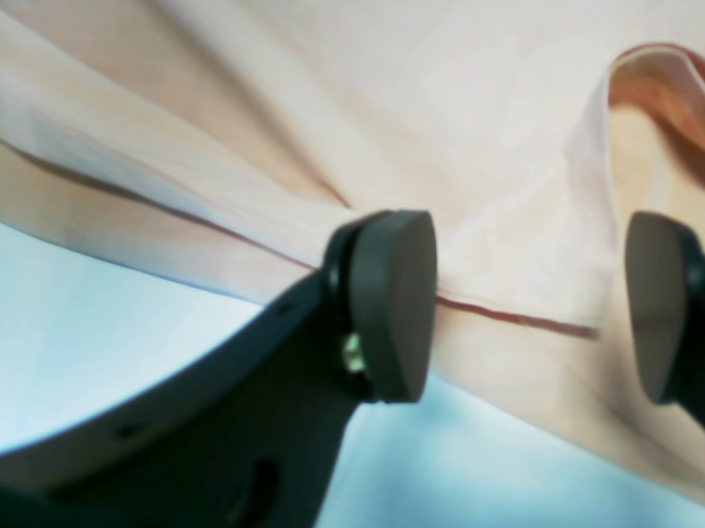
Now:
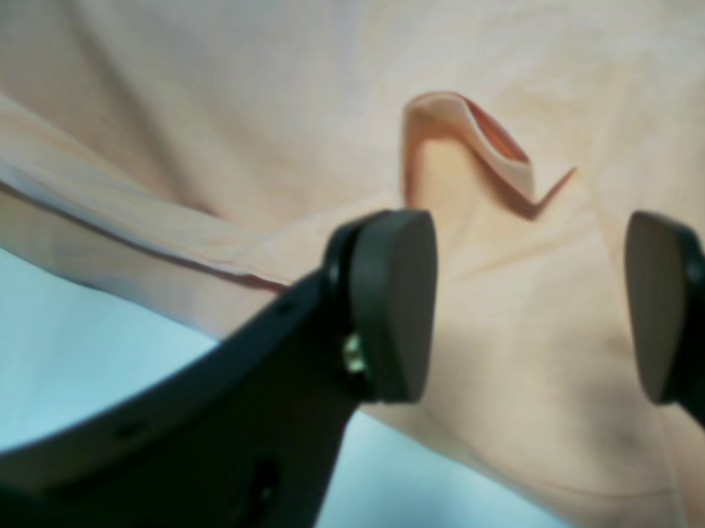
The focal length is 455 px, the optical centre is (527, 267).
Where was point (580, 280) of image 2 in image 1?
hidden
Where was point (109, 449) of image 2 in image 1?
on the gripper
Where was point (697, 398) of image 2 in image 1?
on the gripper
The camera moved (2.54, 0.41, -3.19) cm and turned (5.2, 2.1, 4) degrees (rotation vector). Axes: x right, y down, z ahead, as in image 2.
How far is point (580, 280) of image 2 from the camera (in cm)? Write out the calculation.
Same point in image 1: hidden, so can't triangulate
Depth ≈ 22.4 cm
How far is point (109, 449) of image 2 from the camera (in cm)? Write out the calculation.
Same point in image 1: it moves with the camera, so can't triangulate
Depth ≈ 4.9 cm
